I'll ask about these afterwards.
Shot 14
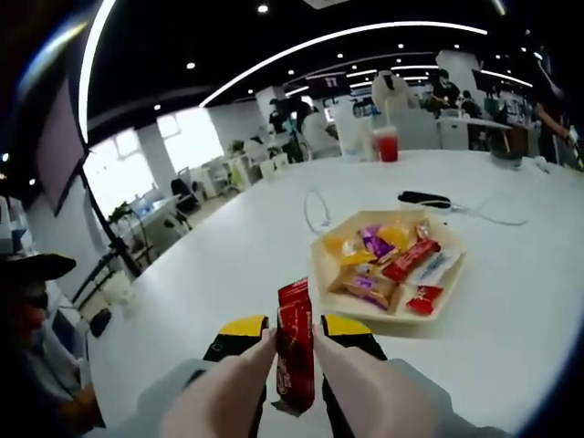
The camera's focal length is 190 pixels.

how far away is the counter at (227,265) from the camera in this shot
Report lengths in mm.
That's 363 millimetres.

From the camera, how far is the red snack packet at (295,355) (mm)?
96 millimetres, roughly.

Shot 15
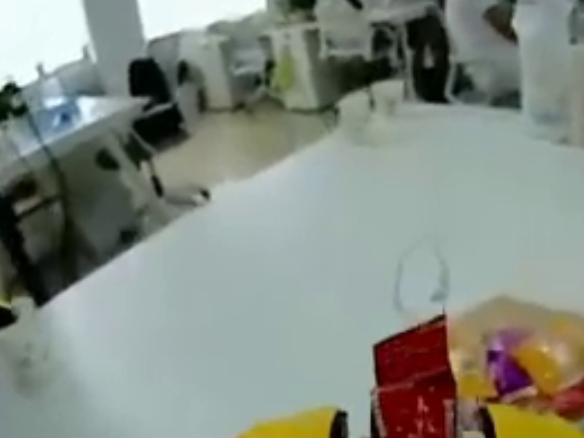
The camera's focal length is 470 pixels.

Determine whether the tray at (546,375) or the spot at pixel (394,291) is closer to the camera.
It's the tray at (546,375).

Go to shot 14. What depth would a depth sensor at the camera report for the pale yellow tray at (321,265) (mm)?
264 millimetres.

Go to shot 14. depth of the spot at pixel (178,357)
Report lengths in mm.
Its depth is about 189 millimetres.

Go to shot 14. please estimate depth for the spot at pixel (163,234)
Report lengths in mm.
It's roughly 2117 millimetres from the lens.

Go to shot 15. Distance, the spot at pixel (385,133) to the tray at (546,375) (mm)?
I get 696 millimetres.

